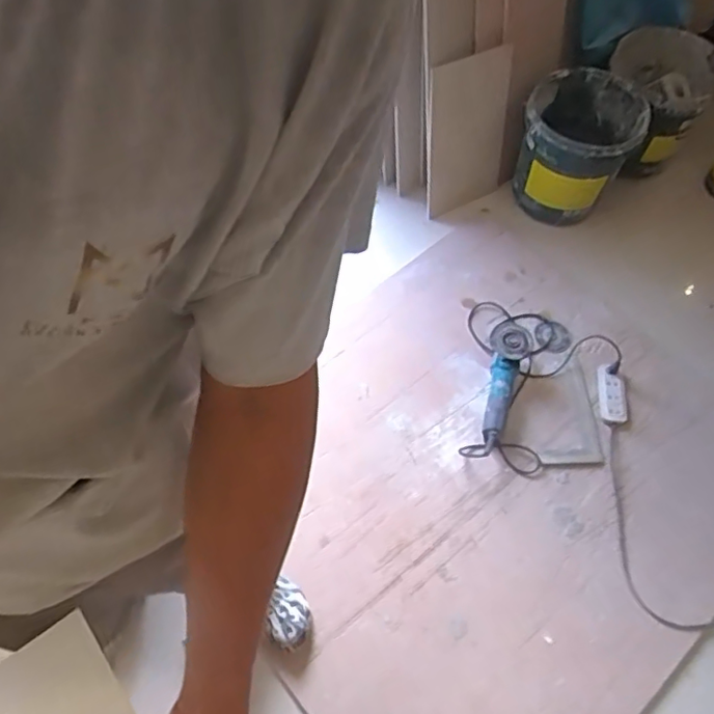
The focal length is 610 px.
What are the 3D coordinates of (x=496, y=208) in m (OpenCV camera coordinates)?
(0.402, -0.428, 1.762)

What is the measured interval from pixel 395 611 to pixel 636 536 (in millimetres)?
540

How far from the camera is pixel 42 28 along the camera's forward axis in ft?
0.571

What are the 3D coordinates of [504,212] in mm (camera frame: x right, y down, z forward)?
(424, -414, 1753)

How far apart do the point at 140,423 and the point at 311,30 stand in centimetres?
27.7

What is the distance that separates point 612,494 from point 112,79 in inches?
55.14

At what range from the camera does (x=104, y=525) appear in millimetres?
460

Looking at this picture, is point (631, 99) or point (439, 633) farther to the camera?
point (631, 99)

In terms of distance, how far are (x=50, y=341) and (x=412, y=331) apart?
1353 millimetres

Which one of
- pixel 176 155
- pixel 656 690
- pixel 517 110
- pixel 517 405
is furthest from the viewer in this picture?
pixel 517 110

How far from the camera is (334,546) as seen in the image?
1313 mm

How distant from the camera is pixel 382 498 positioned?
4.542ft

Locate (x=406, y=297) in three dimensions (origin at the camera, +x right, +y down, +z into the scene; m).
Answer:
(0.136, -0.164, 1.680)

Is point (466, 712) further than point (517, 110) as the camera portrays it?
No

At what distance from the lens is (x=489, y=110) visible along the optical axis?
66.33 inches

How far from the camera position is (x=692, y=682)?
4.009ft

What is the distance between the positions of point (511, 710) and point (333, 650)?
14.30 inches

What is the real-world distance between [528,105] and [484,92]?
13.9cm

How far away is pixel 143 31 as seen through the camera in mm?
192

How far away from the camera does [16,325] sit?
0.862 ft

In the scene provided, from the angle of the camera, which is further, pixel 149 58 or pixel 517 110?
pixel 517 110

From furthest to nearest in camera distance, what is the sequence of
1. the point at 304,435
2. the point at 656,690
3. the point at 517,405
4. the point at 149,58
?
the point at 517,405, the point at 656,690, the point at 304,435, the point at 149,58

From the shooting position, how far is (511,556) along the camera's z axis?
1.318 metres
